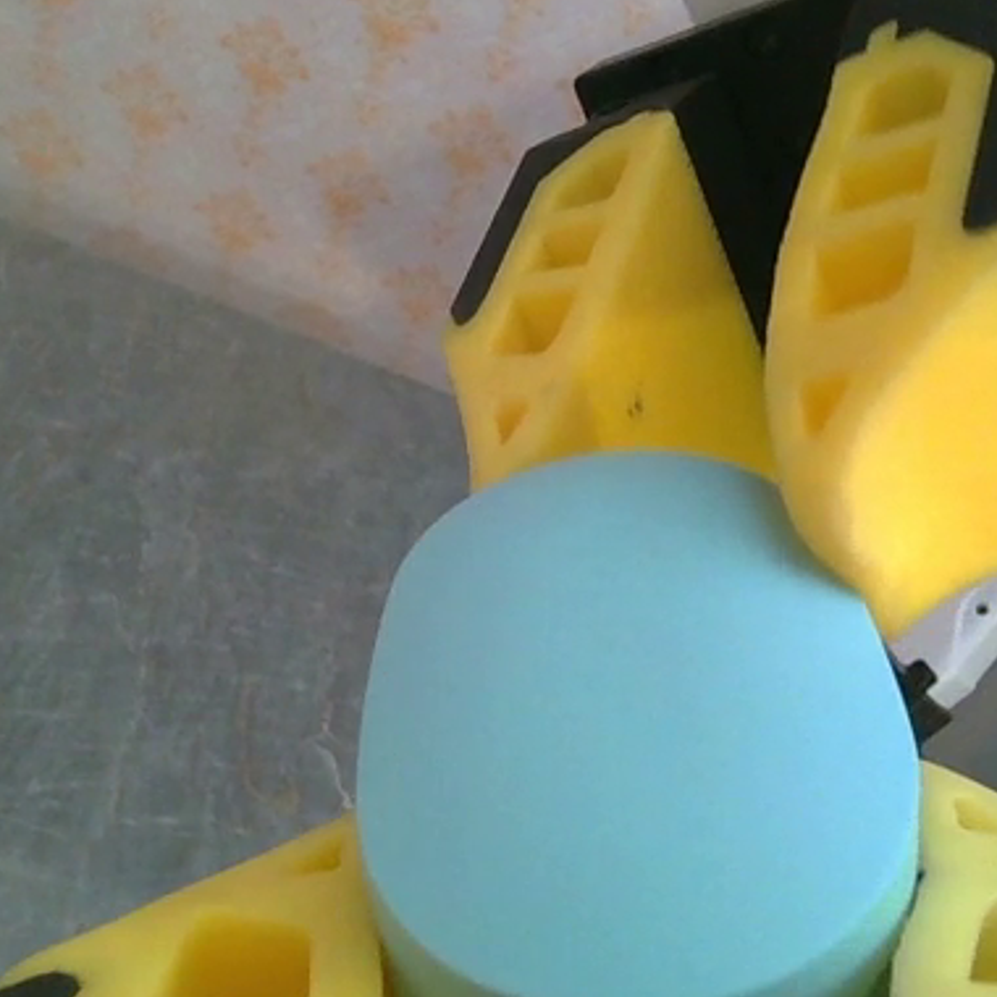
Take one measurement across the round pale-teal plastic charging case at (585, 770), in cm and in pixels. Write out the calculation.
True size: about 3.7 cm
Opposite edges: (358, 770), (916, 770)
Size in pixels = 916 - 358 = 558 px
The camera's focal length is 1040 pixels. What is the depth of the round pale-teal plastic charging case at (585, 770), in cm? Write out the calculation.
Distance from the camera = focal length * true size / size in pixels = 1040 * 3.7 / 558 = 6.9 cm
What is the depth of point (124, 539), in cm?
54.0
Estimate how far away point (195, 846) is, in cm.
43.5
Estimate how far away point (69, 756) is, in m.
0.443
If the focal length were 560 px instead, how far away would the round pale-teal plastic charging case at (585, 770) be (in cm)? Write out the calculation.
Distance from the camera = focal length * true size / size in pixels = 560 * 3.7 / 558 = 3.7 cm
